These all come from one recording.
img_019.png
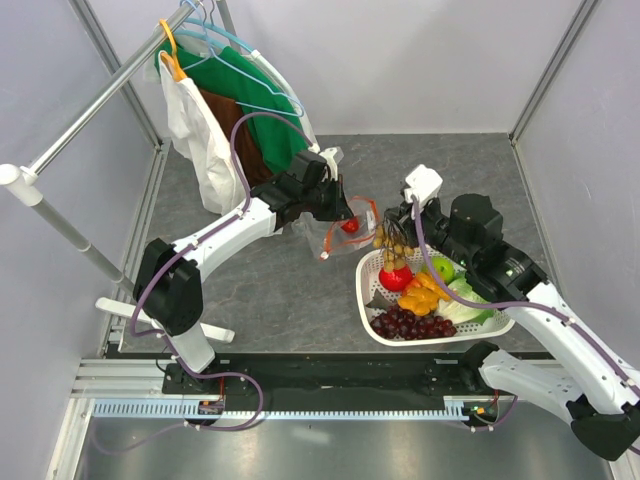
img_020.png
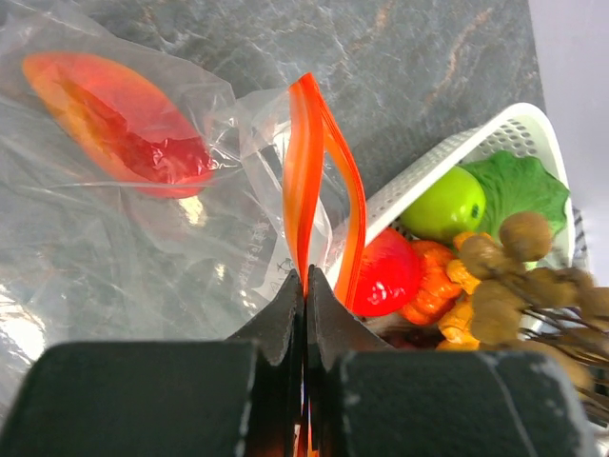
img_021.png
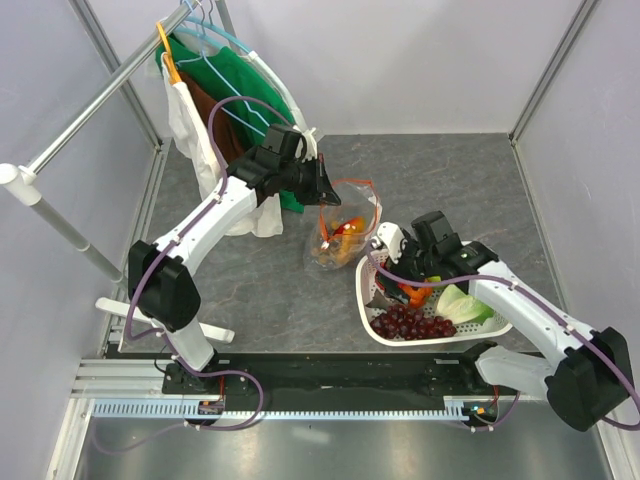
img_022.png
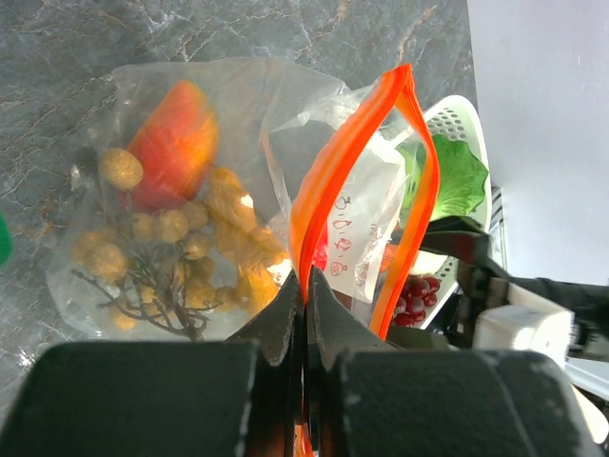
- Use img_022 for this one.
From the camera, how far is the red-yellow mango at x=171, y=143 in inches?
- approx. 11.2 inches
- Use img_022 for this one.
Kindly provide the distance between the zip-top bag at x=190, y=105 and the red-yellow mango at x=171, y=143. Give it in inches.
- approx. 1.7 inches
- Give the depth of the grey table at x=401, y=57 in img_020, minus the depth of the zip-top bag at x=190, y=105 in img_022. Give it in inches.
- 3.1 inches
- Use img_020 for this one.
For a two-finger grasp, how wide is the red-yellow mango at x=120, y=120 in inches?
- approx. 2.5 inches
